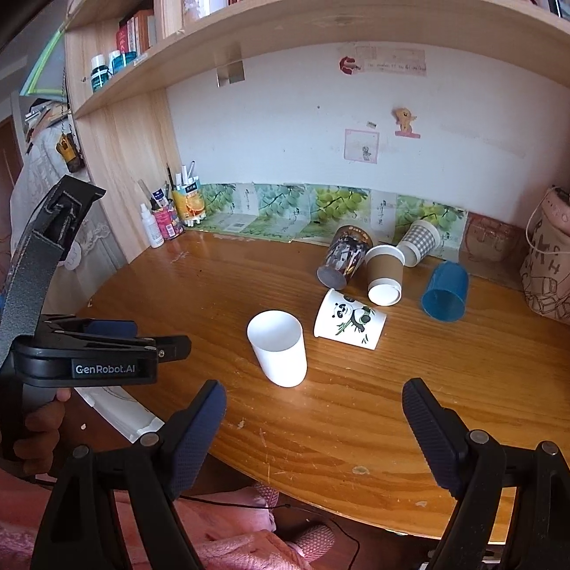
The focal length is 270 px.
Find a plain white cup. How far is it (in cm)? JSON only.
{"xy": [279, 348], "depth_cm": 30.0}
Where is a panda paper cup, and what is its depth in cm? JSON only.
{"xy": [350, 325], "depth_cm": 34.8}
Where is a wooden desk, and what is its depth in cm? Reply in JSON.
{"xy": [354, 417], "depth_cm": 31.1}
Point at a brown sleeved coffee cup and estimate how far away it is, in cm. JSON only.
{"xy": [384, 274], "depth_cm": 41.0}
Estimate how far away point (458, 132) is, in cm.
37.3
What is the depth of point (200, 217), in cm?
70.2
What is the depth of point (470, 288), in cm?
45.7
